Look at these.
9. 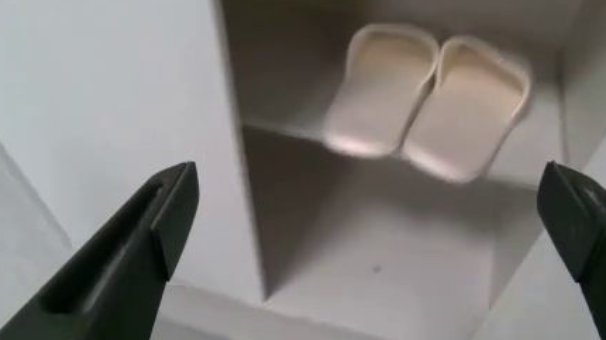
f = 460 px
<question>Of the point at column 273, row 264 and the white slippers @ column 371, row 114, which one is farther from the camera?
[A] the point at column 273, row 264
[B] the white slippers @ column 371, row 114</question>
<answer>A</answer>
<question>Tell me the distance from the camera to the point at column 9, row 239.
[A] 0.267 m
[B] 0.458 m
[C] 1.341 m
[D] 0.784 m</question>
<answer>D</answer>
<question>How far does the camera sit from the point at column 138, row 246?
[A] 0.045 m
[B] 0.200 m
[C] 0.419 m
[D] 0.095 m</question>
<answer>D</answer>
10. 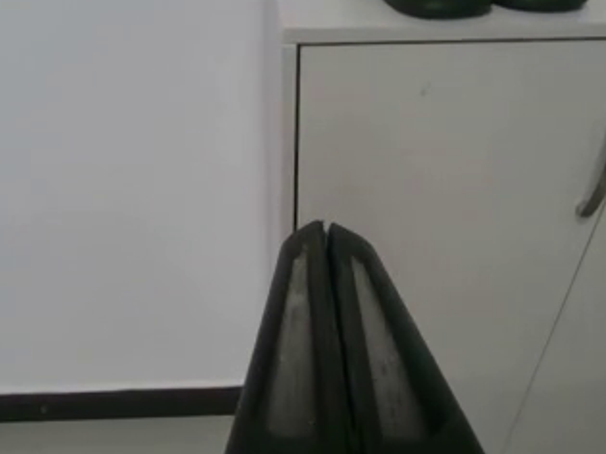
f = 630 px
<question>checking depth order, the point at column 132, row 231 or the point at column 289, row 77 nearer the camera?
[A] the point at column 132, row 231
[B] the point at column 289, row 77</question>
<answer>B</answer>
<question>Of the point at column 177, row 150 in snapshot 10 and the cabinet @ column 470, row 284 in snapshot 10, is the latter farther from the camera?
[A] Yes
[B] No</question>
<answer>B</answer>
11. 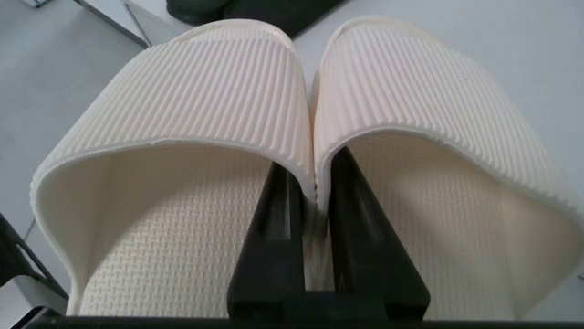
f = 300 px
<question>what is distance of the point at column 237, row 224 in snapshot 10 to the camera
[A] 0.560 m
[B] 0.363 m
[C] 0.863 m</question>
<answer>C</answer>
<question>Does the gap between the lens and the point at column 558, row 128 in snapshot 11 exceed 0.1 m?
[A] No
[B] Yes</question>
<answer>B</answer>
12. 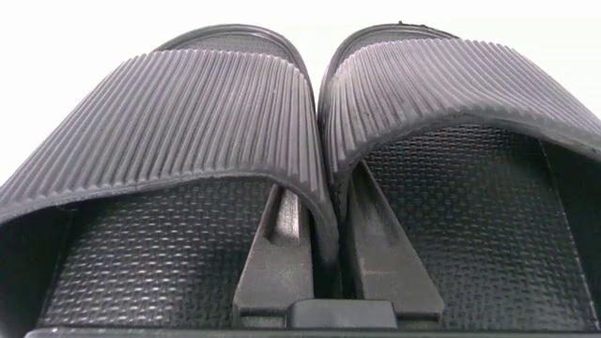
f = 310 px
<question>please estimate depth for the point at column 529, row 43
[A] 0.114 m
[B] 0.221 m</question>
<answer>B</answer>
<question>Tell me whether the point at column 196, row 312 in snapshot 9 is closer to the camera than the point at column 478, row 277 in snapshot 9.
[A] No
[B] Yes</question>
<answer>A</answer>
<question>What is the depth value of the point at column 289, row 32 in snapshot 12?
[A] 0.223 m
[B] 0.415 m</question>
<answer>A</answer>
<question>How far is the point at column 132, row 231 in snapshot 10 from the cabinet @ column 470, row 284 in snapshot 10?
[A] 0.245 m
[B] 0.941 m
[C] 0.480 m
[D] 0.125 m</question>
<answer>C</answer>
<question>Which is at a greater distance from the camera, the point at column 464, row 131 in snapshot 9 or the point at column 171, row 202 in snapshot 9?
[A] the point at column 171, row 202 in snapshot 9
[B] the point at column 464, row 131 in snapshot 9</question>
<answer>B</answer>
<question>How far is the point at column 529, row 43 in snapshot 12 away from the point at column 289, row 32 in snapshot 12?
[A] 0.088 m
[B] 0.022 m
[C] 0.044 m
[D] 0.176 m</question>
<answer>D</answer>
